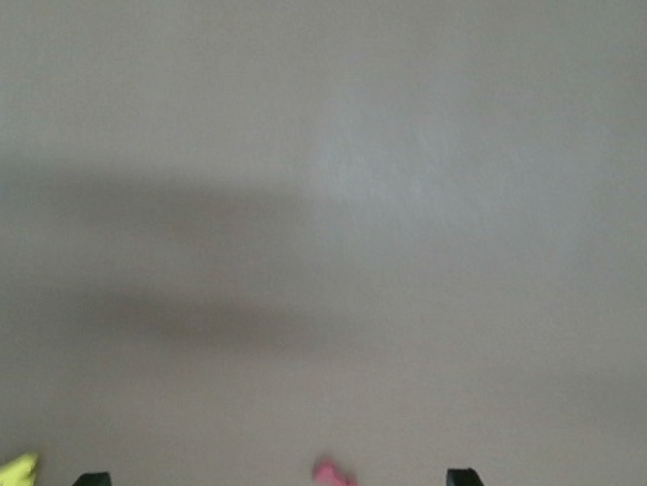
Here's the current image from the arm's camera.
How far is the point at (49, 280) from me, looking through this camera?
Roughly 0.367 m.
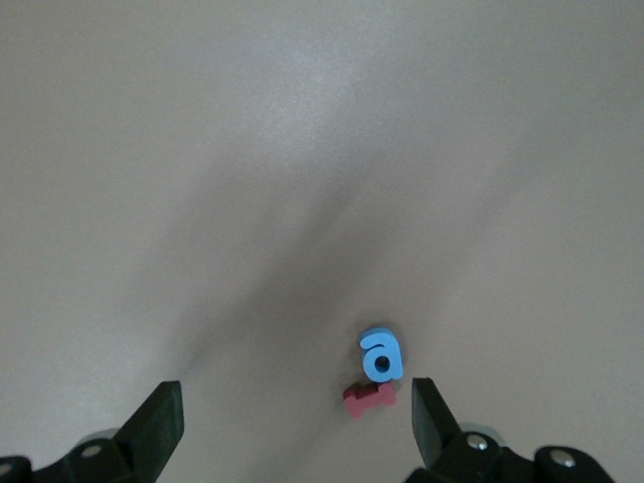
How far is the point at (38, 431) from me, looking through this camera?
Roughly 0.245 m.
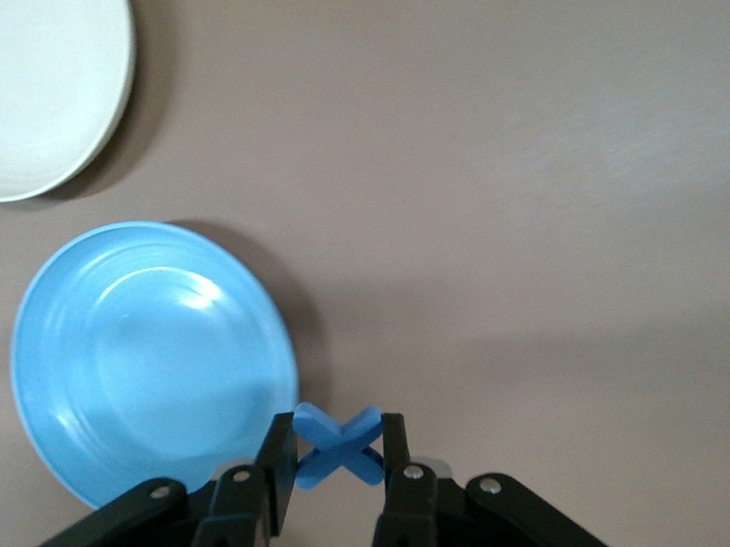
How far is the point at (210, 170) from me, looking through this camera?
Roughly 0.284 m.
